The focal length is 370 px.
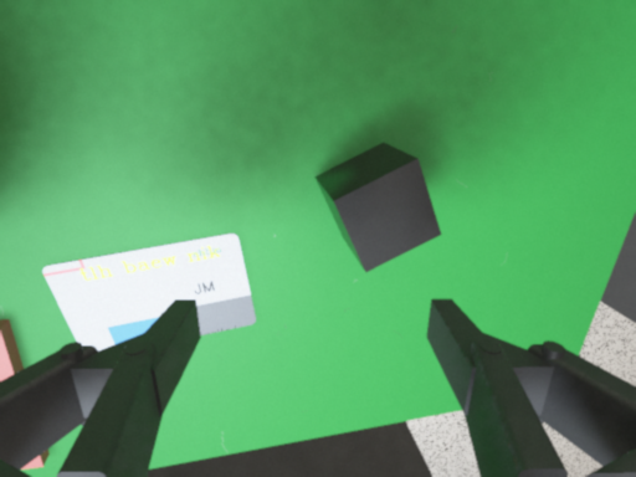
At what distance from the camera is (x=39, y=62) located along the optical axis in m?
0.131

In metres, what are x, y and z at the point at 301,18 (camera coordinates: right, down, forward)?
(-0.007, -0.086, 0.143)

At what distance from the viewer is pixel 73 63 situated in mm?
134

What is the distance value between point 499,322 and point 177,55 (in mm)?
232

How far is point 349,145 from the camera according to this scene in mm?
167

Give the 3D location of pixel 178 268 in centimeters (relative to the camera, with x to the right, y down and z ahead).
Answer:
(-6.6, 1.4, 17.4)

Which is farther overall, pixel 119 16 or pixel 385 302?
pixel 385 302

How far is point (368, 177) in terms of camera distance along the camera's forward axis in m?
0.143

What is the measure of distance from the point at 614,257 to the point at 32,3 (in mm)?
320

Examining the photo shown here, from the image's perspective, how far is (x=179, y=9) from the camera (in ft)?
0.438

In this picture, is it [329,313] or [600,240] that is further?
[600,240]

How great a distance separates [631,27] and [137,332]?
28.0cm

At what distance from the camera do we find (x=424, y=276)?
0.681 ft

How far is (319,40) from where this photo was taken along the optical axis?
0.483 feet

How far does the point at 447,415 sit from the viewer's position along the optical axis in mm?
1469

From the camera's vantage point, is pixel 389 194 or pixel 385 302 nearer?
pixel 389 194

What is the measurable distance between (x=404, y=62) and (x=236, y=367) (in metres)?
0.177
